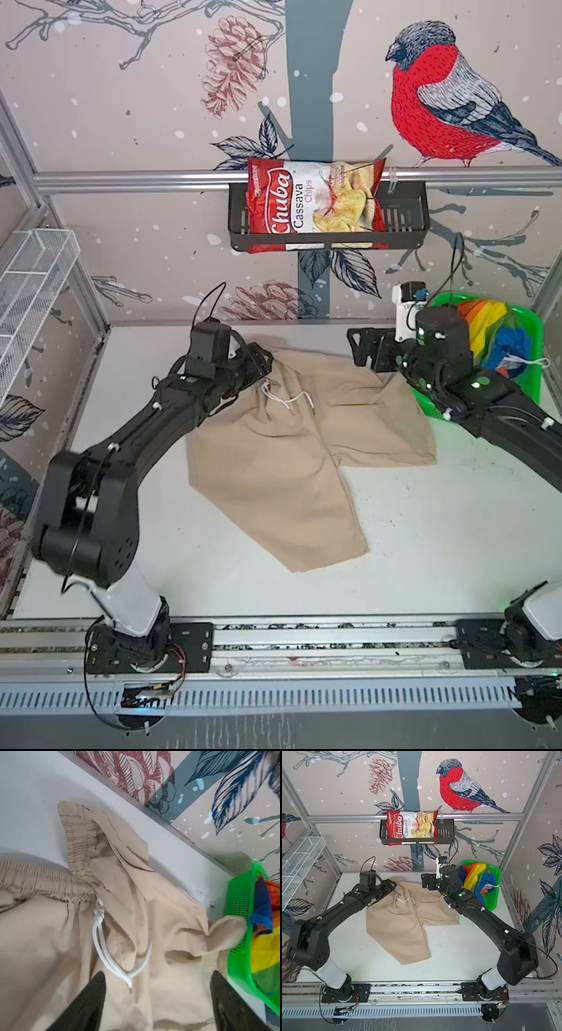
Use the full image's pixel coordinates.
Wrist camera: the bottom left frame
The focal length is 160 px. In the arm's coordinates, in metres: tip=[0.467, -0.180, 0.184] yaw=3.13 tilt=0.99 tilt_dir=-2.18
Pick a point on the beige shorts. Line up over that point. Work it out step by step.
Beige shorts: pixel (30, 945)
Where the gripper would land: (75, 957)
Error right in the picture ≈ -0.049 m
Error up in the picture ≈ 0.015 m
Picture right, in the arm's axes = (cos(yaw), sin(yaw)) = (cos(3.13), sin(3.13)) = (-1.000, 0.012)
Picture up, in the arm's axes = (-sin(yaw), cos(yaw)) = (-0.012, -1.000)
Move = error right × picture right + error up × picture up = -0.049 × (-1.000, 0.012) + 0.015 × (-0.012, -1.000) = (0.049, -0.016) m
New position = tip + move = (0.467, -0.180) + (0.049, -0.016) = (0.516, -0.196) m
Length of the move = √(0.049² + (-0.016)²) = 0.052 m
Lined up already (within 0.02 m)? 0.052 ≥ 0.02, so no
